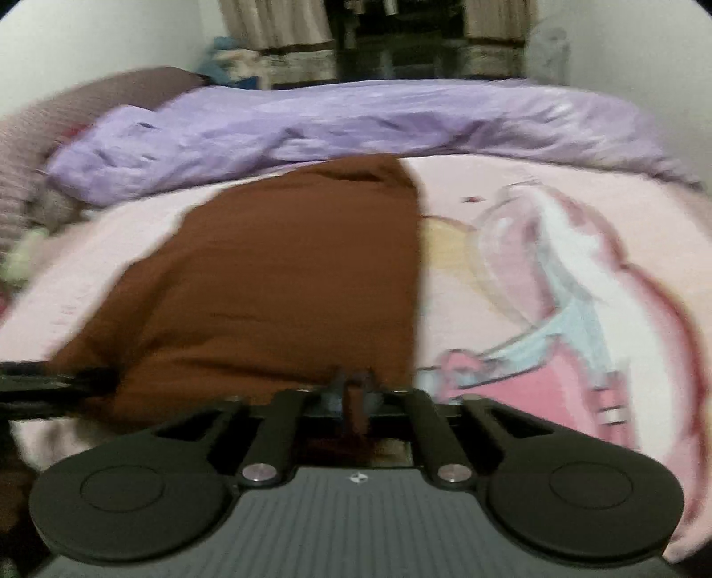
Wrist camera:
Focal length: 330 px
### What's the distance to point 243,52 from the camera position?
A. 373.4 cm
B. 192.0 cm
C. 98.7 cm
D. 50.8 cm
B

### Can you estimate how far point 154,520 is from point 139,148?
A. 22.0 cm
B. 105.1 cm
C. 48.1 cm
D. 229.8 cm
B

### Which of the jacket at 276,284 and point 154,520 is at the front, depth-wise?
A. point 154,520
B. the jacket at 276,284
A

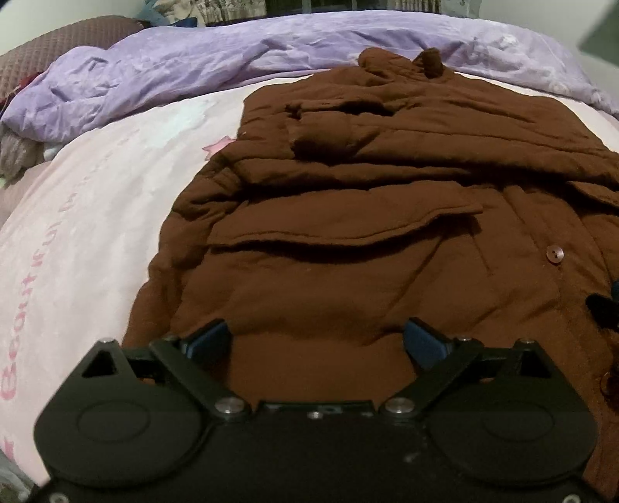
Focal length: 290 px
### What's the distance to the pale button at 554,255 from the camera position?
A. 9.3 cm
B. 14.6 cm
B

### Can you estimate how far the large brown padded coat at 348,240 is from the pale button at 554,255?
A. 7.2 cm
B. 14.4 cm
B

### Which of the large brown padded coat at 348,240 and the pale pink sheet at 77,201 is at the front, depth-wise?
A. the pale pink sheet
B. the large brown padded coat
B

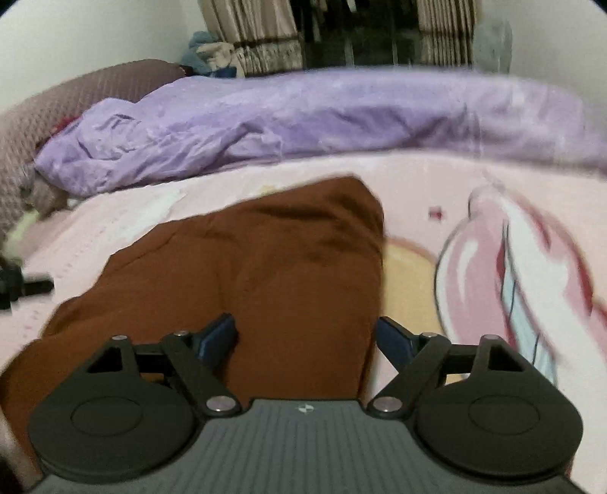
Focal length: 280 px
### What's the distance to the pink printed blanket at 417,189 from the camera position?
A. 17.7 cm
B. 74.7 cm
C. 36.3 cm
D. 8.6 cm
C

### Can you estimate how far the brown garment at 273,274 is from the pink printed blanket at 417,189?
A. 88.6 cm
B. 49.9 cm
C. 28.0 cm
C

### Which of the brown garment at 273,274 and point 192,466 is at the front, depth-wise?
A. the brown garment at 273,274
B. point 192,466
B

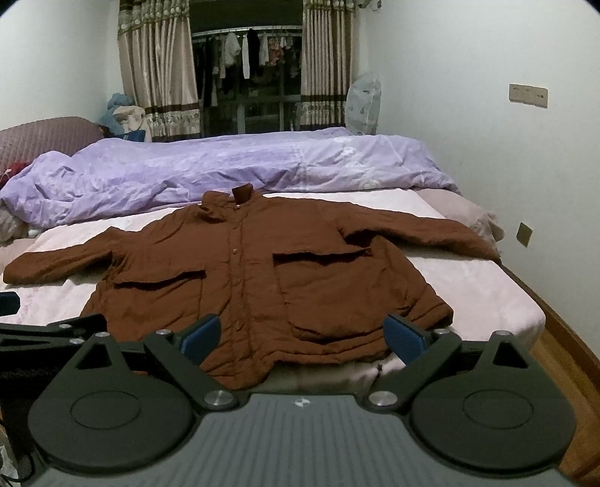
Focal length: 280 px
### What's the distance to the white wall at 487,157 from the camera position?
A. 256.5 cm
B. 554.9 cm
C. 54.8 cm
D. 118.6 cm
D

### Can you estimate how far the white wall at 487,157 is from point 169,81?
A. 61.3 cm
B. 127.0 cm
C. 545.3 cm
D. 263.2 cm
D

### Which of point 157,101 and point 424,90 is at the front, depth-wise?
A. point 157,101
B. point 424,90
B

